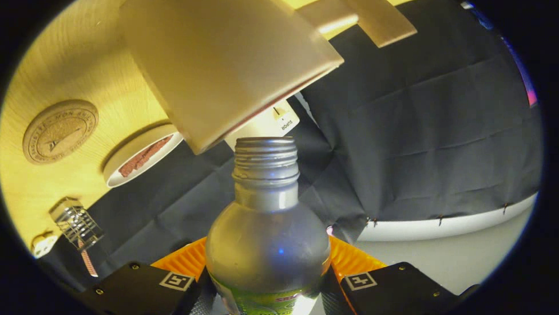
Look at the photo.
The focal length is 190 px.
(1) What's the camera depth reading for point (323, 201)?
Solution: Roughly 104.9 cm
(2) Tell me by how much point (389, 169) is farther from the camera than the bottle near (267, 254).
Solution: Roughly 93.6 cm
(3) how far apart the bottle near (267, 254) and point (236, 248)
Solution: Roughly 1.4 cm
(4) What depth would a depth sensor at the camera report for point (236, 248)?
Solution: Roughly 7.1 cm
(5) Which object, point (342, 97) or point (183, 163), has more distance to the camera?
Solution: Point (342, 97)
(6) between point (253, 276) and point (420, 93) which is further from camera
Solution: Point (420, 93)
